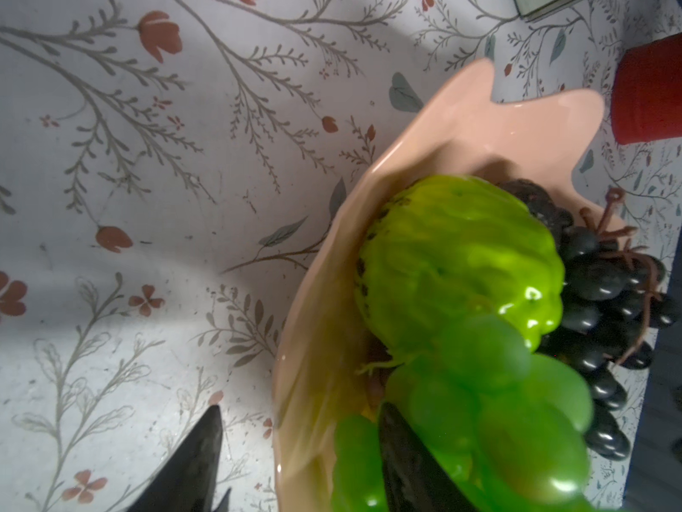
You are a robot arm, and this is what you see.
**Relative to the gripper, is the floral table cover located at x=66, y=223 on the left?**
yes

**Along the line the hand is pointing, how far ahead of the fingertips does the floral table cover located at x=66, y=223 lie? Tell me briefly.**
Something like 3.8 cm.

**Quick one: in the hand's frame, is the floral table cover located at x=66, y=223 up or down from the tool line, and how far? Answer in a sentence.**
Go 5.1 cm up.

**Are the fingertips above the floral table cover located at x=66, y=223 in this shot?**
No.

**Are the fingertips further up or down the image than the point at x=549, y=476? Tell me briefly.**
The fingertips are further up in the image.

